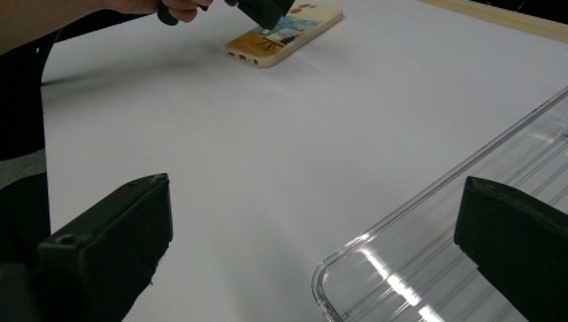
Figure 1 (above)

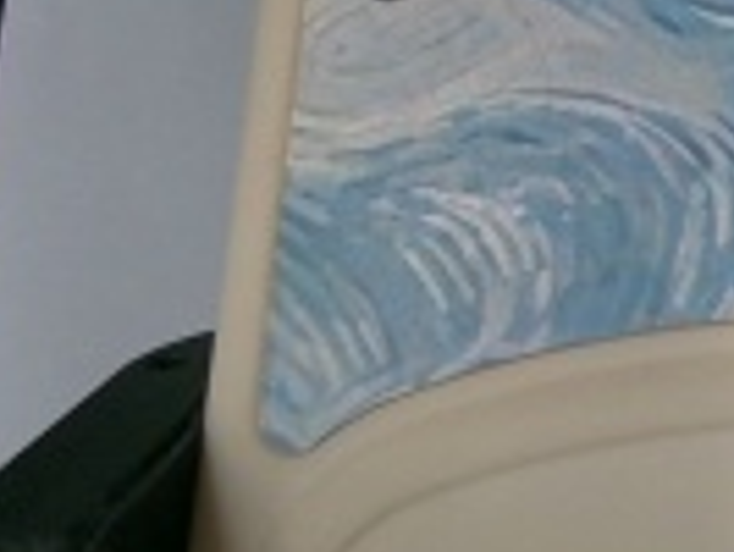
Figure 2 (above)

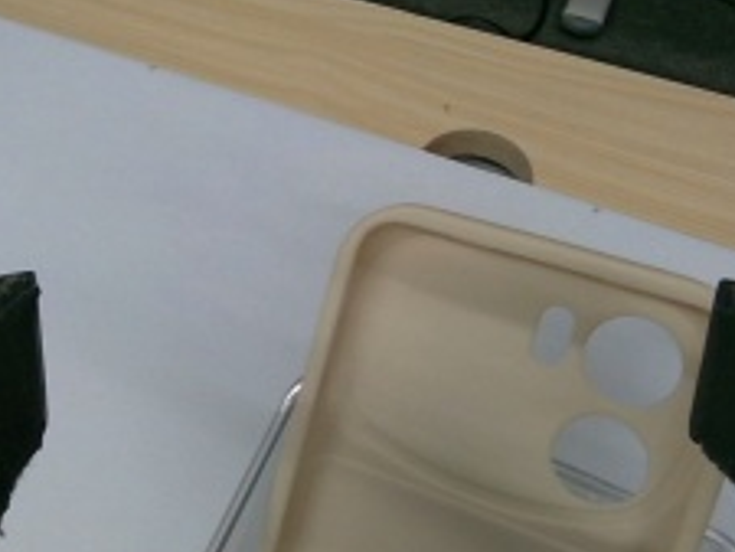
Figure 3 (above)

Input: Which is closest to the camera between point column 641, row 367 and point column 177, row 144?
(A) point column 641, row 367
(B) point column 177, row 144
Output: (A) point column 641, row 367
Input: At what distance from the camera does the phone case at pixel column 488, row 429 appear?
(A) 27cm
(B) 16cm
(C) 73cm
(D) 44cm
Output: (B) 16cm
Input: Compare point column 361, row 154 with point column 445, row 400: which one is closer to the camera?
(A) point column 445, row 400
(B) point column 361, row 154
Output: (A) point column 445, row 400
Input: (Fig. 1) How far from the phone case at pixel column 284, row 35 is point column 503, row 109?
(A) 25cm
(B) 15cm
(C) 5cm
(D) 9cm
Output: (A) 25cm
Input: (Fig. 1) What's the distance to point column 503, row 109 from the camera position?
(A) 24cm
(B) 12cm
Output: (A) 24cm
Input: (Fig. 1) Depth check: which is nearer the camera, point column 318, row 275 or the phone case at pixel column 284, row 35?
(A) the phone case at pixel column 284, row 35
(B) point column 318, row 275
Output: (B) point column 318, row 275
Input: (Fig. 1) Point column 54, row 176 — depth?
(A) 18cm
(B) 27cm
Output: (B) 27cm
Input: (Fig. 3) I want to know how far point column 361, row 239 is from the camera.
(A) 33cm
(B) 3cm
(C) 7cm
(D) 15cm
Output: (D) 15cm
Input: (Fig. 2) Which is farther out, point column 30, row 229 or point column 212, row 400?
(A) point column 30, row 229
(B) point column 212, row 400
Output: (A) point column 30, row 229
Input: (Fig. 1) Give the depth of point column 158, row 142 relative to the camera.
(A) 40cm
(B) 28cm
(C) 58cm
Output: (B) 28cm
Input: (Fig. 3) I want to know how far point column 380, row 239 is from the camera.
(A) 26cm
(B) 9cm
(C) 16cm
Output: (C) 16cm
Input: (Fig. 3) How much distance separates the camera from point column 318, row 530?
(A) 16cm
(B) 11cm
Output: (A) 16cm
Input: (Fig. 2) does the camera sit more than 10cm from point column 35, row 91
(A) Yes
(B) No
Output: (A) Yes
